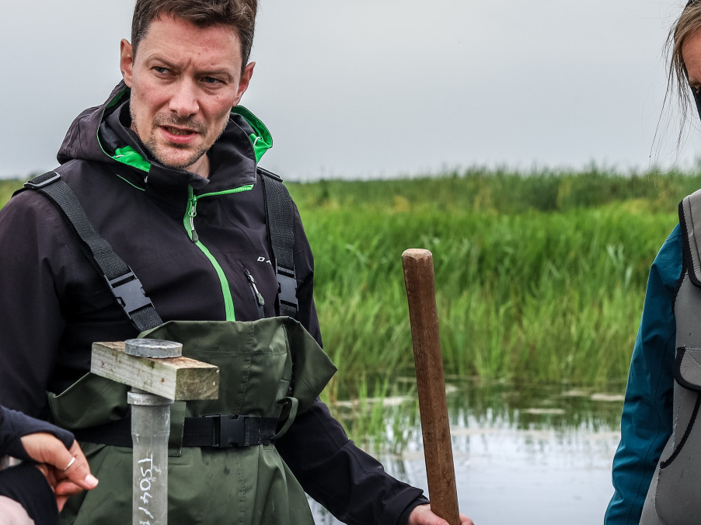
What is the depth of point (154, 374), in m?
1.953
